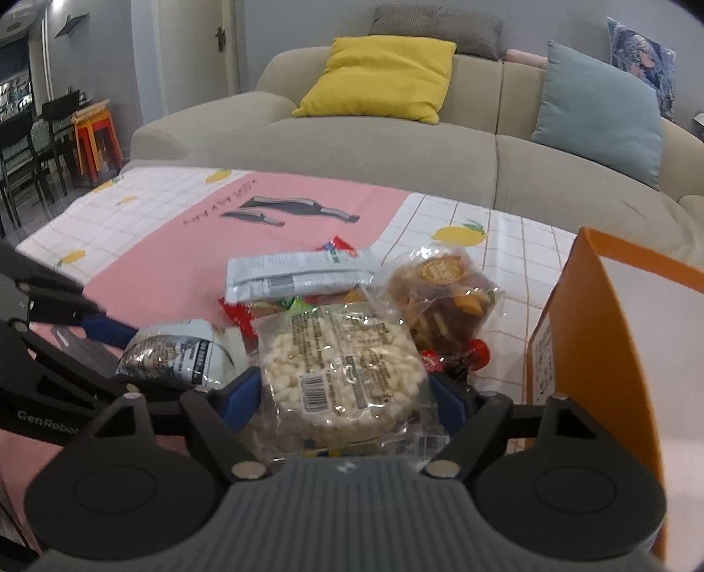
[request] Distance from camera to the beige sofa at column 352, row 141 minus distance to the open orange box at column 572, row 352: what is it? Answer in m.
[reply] Roughly 0.507 metres farther from the camera.
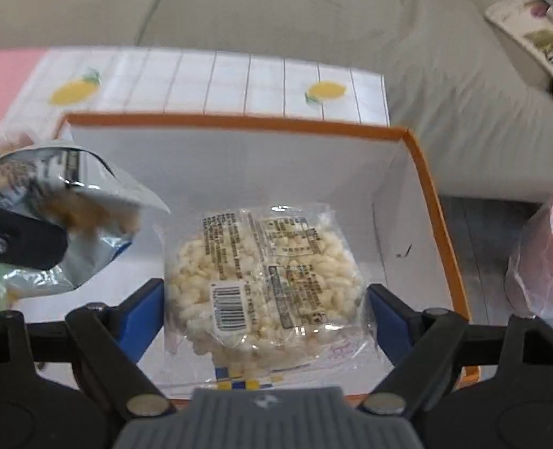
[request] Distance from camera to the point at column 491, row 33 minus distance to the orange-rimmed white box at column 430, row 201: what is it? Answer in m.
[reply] Roughly 0.430 metres farther from the camera.
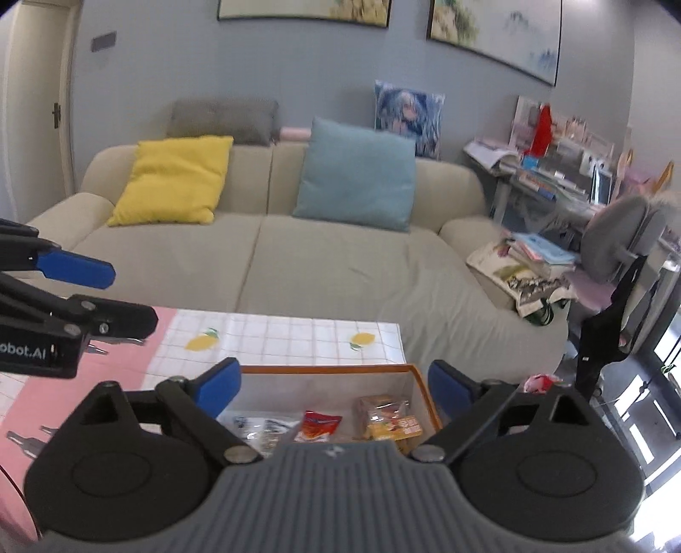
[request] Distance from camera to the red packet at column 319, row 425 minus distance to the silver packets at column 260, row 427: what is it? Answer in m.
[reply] Roughly 0.060 metres farther from the camera.
